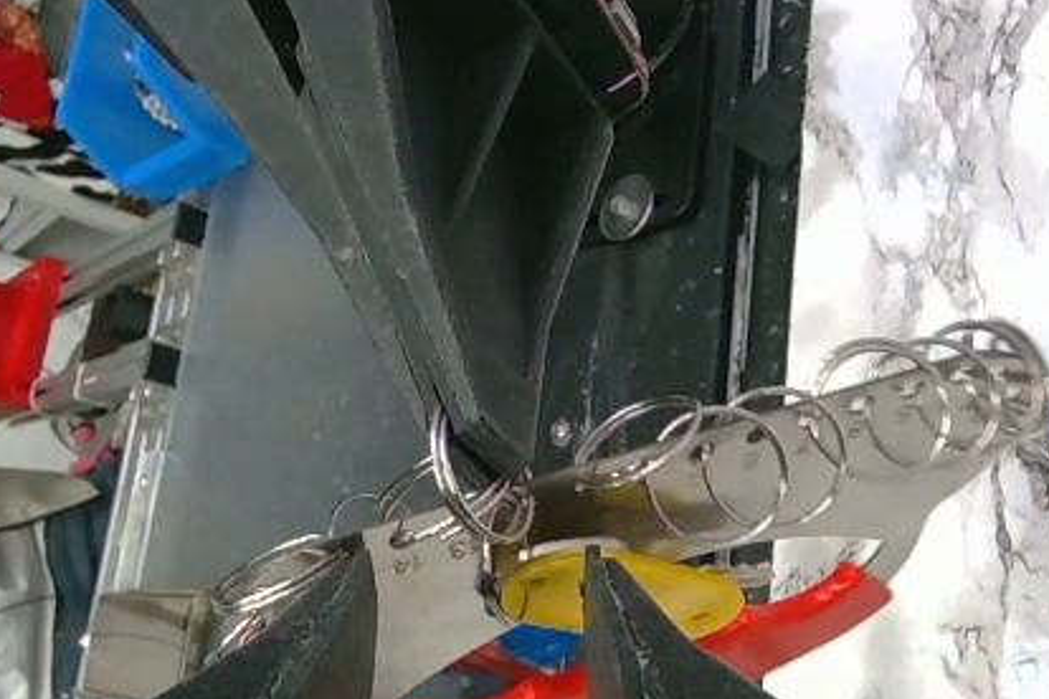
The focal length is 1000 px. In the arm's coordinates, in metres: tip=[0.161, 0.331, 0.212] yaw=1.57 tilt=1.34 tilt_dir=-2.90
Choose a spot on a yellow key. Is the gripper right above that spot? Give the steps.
Yellow key: at (698, 598)
Going straight down, the gripper lands at: (531, 588)
Error right in the picture ~ 0.012 m
Error up in the picture ~ 0.000 m
Picture right, in the arm's axes = (cos(yaw), sin(yaw)) = (cos(1.57), sin(1.57)) = (0.001, 1.000)
Picture up, in the arm's axes = (-sin(yaw), cos(yaw)) = (-1.000, 0.001)
Move = error right * picture right + error up * picture up = 0.012 * (0.001, 1.000) + 0.000 * (-1.000, 0.001) = (0.000, 0.012) m
Goal = tip + move = (0.161, 0.331) + (0.000, 0.012) = (0.161, 0.343) m
Length of the move = sqrt(0.000**2 + 0.012**2) = 0.012 m
Lined up (within 0.02 m)? 0.012 < 0.02, so yes
